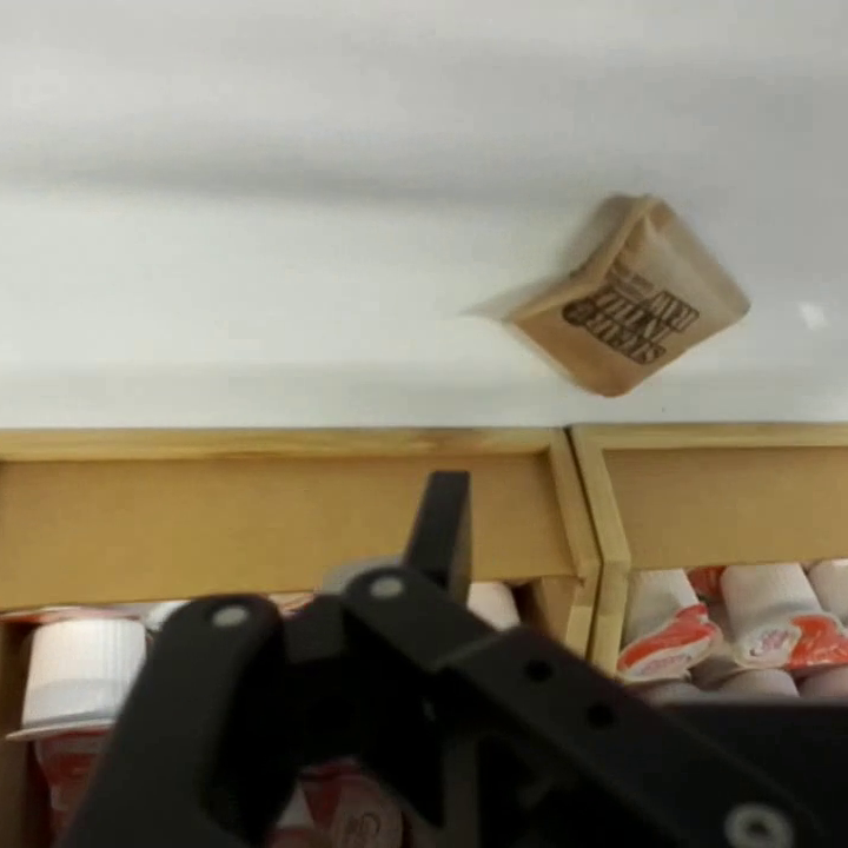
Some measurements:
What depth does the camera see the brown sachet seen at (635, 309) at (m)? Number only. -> 0.221
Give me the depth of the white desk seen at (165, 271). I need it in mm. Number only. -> 197
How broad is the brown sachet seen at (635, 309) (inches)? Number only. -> 1.9
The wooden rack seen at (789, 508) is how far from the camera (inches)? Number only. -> 10.7
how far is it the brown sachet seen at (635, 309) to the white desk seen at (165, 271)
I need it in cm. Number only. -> 11.3
